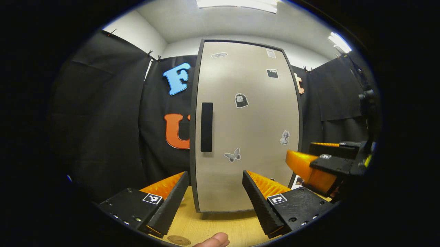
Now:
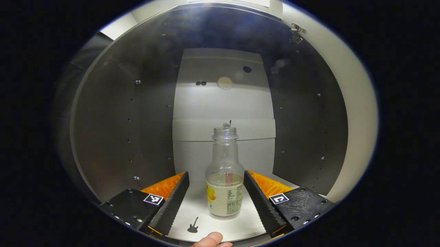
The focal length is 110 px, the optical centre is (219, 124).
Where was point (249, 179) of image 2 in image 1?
on the gripper
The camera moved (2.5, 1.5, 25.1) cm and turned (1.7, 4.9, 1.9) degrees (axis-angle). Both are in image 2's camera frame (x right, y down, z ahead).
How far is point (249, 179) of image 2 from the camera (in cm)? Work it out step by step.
Same point in image 1: it moves with the camera, so can't triangulate
Estimated depth ≈ 13.0 cm
